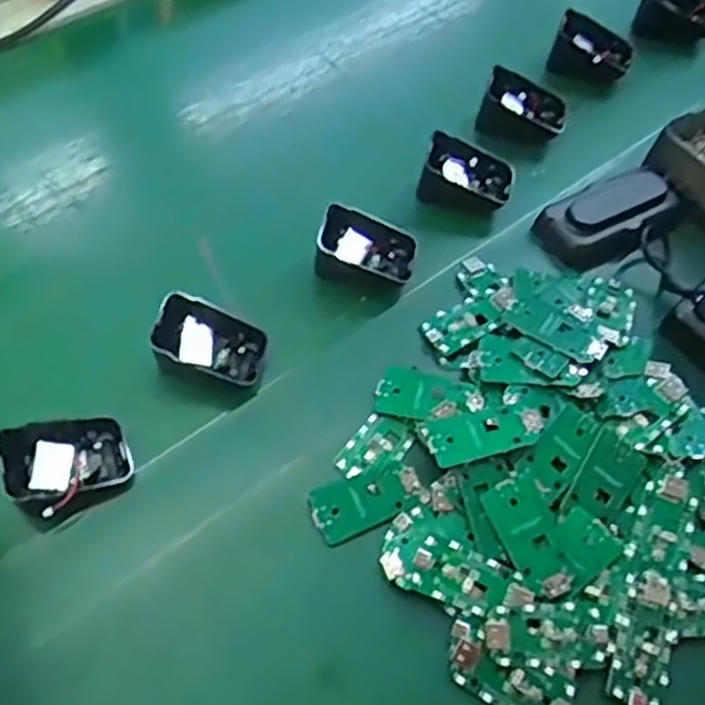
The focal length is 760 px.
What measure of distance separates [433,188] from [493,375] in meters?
0.16

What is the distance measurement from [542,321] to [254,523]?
218 mm

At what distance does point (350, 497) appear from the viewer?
0.44 metres

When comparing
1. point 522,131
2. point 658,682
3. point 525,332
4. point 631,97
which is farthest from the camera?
point 631,97

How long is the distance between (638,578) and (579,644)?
1.97 inches

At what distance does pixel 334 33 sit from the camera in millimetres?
664

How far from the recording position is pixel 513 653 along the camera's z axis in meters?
0.40

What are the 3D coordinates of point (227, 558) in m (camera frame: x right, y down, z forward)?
(-0.072, 0.118, 0.435)

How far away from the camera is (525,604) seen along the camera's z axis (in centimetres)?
41.2

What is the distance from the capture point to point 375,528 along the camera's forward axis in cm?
43.2

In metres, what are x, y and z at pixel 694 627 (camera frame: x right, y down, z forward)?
(0.185, 0.149, 0.424)

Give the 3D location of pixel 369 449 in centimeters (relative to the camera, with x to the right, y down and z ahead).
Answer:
(1.0, 5.8, 45.7)

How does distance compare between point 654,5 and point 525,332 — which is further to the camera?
point 654,5

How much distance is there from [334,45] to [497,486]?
1.394ft

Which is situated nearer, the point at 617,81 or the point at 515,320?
the point at 515,320

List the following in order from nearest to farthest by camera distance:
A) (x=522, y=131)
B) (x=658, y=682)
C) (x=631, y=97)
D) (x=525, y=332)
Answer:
(x=658, y=682), (x=525, y=332), (x=522, y=131), (x=631, y=97)

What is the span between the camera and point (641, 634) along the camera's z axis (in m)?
0.41

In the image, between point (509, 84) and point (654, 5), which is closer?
point (509, 84)

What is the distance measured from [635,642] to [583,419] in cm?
12.5

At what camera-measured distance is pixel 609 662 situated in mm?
407

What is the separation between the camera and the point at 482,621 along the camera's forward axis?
0.41 meters

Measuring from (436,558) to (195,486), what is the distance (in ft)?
0.48

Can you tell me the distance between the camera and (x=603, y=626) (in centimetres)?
41.0
